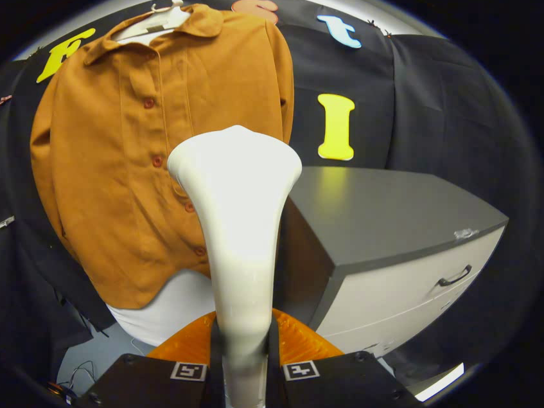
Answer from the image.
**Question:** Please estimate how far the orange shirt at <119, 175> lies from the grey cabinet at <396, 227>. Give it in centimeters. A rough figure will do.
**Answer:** 36

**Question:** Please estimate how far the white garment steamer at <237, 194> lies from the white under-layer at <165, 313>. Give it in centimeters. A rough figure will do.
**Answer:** 37

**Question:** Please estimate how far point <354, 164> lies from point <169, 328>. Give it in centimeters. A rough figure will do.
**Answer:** 92

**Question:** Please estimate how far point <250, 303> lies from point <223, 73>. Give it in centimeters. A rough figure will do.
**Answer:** 30

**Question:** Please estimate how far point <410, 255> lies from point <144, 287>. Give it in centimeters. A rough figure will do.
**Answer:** 39

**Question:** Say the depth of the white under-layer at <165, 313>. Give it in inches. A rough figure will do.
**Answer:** 12

